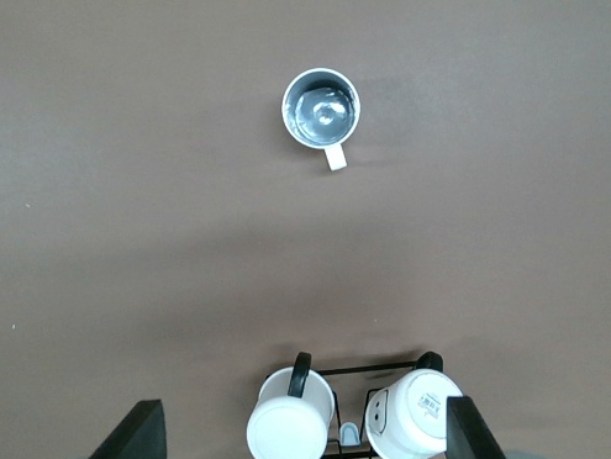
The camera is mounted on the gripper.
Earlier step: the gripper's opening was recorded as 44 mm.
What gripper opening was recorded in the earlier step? The recorded gripper opening was 44 mm.
Looking at this photo, what's the depth of the cup at (319, 109), in inches? ~22.1 in.
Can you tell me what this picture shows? A white mug with a shiny grey inside stands upright on a plain surface, while two white mugs with black handles rest upside down on a black wire rack near the gripper's dark fingers.
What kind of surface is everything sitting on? A plain, smooth greyish-brown surface
Which is at less depth: pixel (538, 404) or pixel (147, 411)? Pixel (147, 411).
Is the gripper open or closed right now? The gripper is open.
